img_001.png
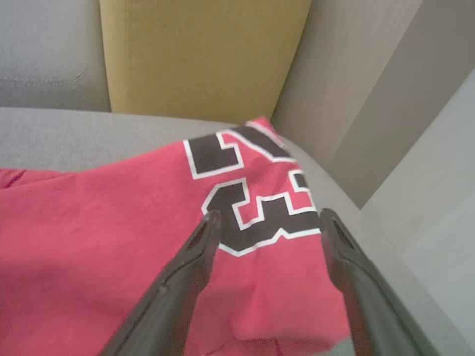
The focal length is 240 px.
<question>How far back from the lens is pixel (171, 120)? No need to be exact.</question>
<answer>36 cm</answer>
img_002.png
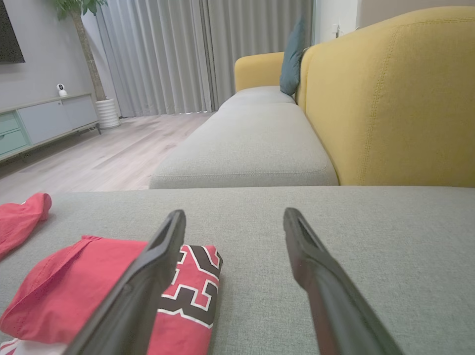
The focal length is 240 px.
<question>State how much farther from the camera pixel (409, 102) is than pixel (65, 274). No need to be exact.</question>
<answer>26 cm</answer>
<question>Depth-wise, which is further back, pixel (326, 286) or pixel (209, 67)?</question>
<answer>Pixel (209, 67)</answer>
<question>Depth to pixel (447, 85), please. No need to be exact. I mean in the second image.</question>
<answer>48 cm</answer>
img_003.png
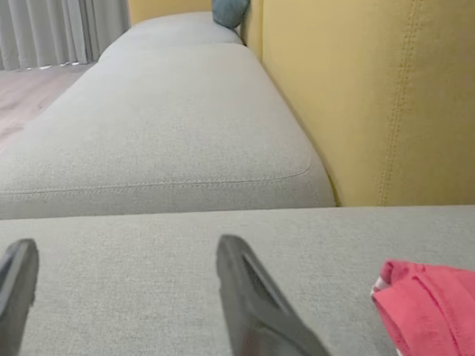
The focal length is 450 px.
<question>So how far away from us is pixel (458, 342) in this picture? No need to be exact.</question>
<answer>24 cm</answer>
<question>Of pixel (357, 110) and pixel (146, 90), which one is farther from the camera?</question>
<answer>Pixel (146, 90)</answer>
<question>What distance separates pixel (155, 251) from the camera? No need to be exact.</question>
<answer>38 cm</answer>
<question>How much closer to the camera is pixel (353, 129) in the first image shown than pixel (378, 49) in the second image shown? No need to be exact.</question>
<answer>12 cm</answer>
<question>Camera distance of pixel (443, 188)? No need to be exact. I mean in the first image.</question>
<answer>46 cm</answer>
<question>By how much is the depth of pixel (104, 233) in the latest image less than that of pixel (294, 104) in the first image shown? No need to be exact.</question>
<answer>8 cm</answer>
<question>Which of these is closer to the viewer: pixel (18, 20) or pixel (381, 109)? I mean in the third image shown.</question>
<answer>Pixel (381, 109)</answer>
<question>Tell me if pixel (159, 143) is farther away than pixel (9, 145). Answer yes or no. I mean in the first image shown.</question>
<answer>Yes</answer>
